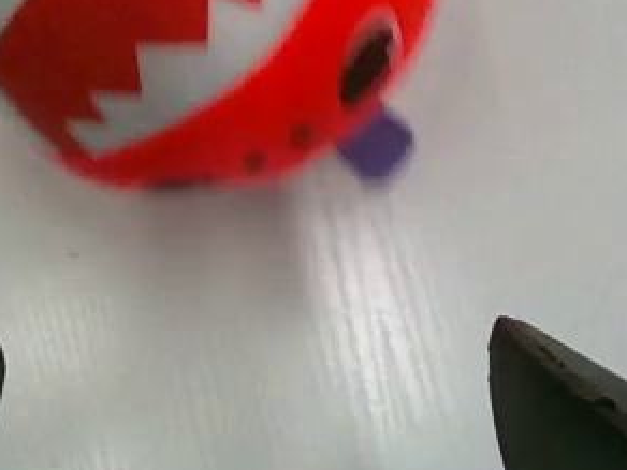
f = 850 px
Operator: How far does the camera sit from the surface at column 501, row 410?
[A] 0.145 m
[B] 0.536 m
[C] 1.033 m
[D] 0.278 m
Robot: A
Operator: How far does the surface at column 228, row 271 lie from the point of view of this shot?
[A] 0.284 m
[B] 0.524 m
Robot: A
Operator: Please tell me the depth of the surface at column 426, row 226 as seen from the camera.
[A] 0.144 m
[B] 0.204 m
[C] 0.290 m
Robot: C
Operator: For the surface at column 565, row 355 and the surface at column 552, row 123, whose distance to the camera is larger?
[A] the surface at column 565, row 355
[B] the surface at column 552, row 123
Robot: B
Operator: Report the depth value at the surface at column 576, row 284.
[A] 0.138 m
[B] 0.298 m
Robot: B
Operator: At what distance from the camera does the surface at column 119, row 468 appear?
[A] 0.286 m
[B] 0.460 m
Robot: A
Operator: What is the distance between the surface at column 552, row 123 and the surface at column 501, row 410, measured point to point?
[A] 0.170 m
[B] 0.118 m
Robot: A
